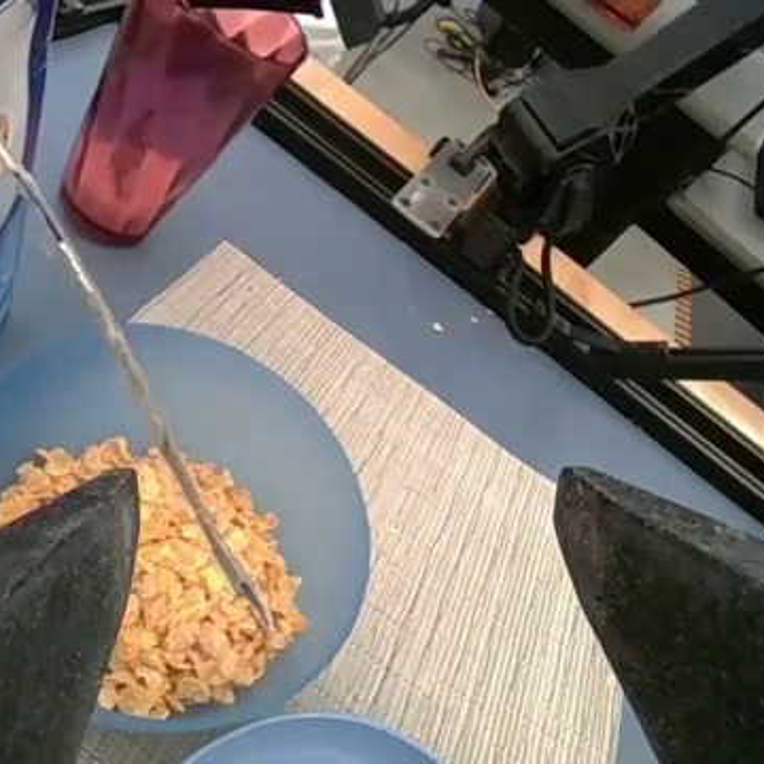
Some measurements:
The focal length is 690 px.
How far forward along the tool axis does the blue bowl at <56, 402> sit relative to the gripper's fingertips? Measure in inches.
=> About 7.5 in, forward only.
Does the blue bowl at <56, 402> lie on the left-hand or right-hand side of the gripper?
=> From what I can see, left.
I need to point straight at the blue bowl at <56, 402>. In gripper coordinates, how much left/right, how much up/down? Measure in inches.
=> Go 4.6 in to the left and 2.2 in down.
